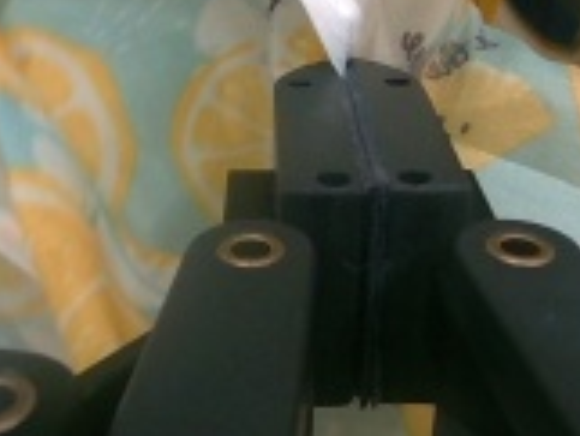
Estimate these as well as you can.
Using depth, how far is the point at (163, 394) from the point at (430, 336) in centimeters? Tell me briefly.
=> The Euclidean distance from the point at (163, 394) to the point at (430, 336) measures 3.9 centimeters.
Using depth, how far is the point at (434, 387) from the point at (189, 264) in centimeters? Tell me briefly.
=> The Euclidean distance from the point at (434, 387) to the point at (189, 264) measures 3.3 centimeters.
Using depth, how far is the point at (300, 315) from the point at (495, 390) in centimeters? Tell me briefly.
=> The Euclidean distance from the point at (300, 315) to the point at (495, 390) measures 1.9 centimeters.
How much distance separates the camera from the point at (495, 390) in centimeters? Tell me briefly.
=> The point at (495, 390) has a depth from the camera of 7.1 centimeters.
The point at (300, 315) is how far from the camera in centimeters? Tell me briefly.
=> Seen from the camera, the point at (300, 315) lies at a depth of 6.9 centimeters.
